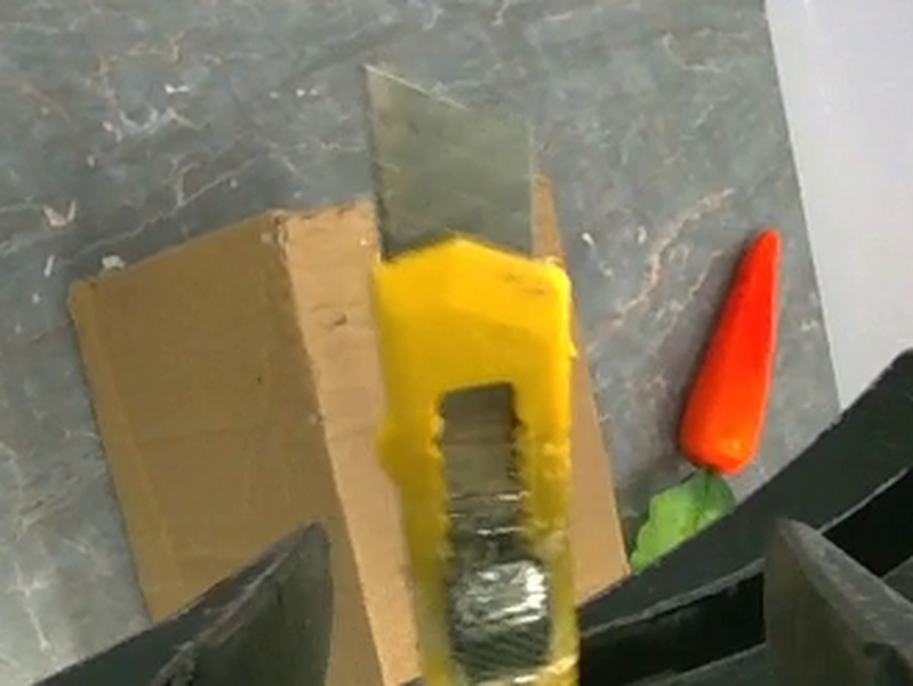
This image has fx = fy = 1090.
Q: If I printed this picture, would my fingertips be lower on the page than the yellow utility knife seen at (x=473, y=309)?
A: yes
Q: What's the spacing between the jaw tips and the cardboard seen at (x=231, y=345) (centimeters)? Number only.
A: 20.7
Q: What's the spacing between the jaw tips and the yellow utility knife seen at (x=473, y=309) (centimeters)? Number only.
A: 4.0
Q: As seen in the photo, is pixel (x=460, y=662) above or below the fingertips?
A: below
